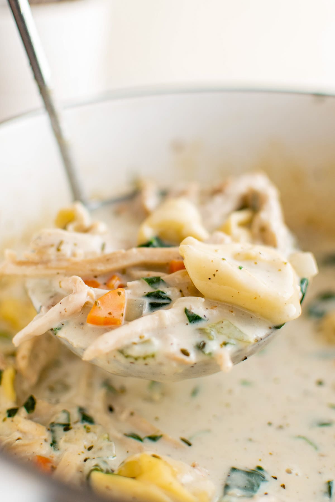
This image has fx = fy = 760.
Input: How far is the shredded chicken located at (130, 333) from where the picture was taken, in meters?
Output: About 0.204 meters from the camera.
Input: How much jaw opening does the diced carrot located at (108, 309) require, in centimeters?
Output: 1.0 centimeters, roughly.
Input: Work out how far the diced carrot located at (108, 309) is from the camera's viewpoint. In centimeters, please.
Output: The camera is 21.3 centimeters from the diced carrot located at (108, 309).
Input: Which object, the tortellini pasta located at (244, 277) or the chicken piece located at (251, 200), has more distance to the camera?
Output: The chicken piece, it's more distant.
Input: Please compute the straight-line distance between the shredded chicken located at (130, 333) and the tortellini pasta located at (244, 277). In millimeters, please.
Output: Straight line: 36 millimeters.
